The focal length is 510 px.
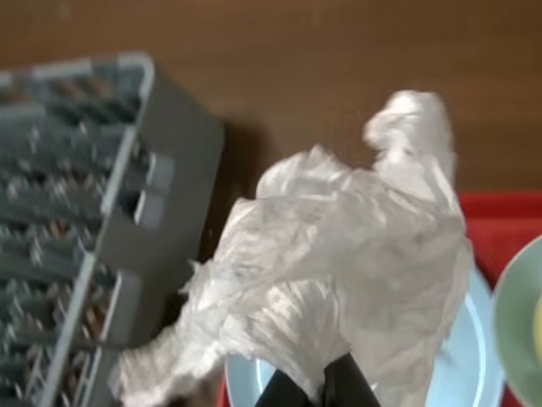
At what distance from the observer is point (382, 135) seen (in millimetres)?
131

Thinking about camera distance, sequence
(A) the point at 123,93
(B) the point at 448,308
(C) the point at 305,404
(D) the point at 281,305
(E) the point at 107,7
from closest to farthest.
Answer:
1. (C) the point at 305,404
2. (D) the point at 281,305
3. (B) the point at 448,308
4. (A) the point at 123,93
5. (E) the point at 107,7

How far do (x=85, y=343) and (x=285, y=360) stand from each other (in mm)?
289

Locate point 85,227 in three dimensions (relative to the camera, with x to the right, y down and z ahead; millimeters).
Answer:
(-162, 20, 466)

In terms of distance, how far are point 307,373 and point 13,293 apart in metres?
0.46

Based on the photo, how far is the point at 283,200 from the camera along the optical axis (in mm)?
126

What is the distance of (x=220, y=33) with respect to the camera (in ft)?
1.74

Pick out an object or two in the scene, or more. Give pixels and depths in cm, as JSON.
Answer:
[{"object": "napkin", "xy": [346, 255], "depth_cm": 11.6}]

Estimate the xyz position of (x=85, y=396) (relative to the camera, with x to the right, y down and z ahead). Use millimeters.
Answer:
(-118, 124, 344)

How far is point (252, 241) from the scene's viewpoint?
12.0 cm

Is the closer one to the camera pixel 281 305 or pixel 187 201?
pixel 281 305

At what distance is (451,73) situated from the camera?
401 millimetres

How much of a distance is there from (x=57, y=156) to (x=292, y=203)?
43.2 centimetres

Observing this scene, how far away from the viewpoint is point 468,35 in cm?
40.7

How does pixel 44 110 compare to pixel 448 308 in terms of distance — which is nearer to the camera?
pixel 448 308

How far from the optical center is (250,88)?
1.582 ft

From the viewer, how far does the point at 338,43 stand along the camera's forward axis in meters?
0.46

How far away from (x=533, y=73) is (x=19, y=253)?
467 millimetres
